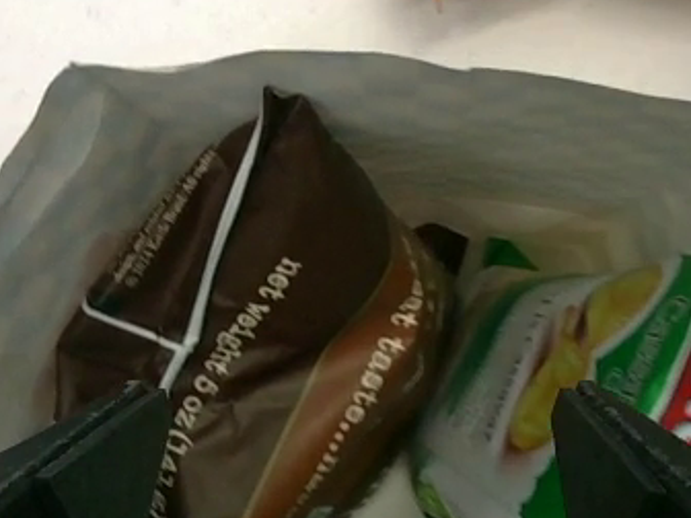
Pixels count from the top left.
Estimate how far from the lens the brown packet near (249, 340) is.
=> 222 millimeters
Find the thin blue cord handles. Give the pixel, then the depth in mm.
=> no thin blue cord handles in view
